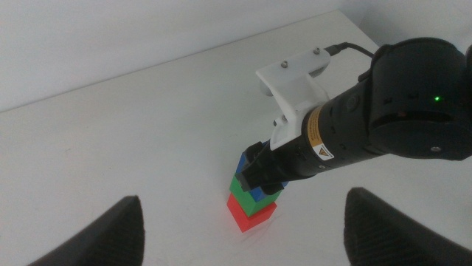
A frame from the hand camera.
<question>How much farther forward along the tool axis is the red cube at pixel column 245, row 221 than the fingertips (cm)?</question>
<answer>~30.1 cm</answer>
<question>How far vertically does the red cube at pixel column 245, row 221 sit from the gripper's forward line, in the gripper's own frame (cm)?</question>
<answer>22.6 cm down</answer>
